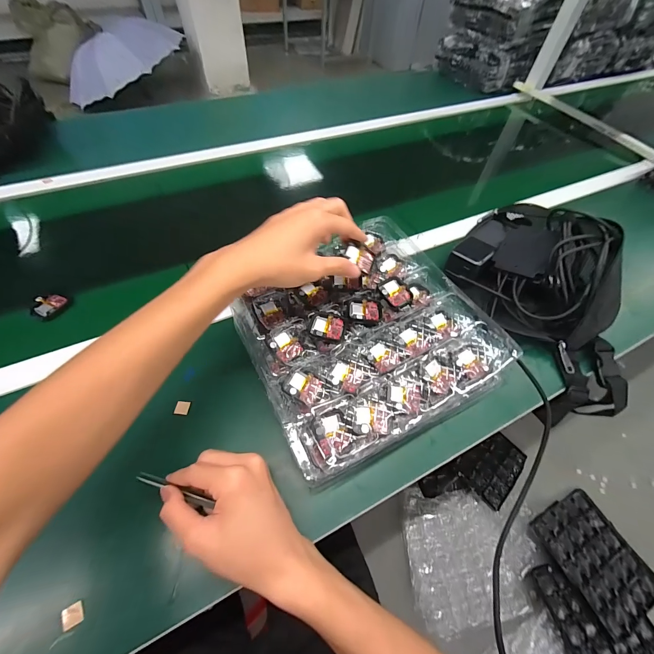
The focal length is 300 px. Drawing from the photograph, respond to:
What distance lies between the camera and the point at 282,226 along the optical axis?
28.9cm

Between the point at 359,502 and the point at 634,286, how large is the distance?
0.983 metres

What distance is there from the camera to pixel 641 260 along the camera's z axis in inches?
31.23

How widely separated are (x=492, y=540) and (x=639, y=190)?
0.992 metres

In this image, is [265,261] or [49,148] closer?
[265,261]

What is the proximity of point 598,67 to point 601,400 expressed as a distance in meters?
1.419

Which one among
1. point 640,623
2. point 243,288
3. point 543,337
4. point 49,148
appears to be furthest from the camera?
point 640,623

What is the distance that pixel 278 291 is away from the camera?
0.397 m

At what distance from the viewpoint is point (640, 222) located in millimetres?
767

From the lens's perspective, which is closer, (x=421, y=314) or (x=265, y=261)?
(x=265, y=261)

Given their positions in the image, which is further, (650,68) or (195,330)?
(650,68)

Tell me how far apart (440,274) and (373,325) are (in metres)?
0.135

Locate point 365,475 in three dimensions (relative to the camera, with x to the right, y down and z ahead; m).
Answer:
(0.043, 0.165, 0.339)

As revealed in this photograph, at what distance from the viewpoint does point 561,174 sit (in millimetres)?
973

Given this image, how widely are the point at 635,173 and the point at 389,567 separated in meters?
1.184

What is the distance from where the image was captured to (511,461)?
1.002 meters

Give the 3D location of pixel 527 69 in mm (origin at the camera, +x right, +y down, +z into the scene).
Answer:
(645, -829, 979)

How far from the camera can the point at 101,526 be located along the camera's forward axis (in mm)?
493

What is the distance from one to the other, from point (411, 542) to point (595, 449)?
726 mm

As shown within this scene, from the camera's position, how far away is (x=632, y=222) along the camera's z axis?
77.9 cm

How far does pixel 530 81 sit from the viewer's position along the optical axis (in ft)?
3.226

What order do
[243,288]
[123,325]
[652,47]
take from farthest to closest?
[652,47] → [243,288] → [123,325]

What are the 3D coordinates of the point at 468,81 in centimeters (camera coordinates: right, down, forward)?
(47.3, -82.4, 102.0)
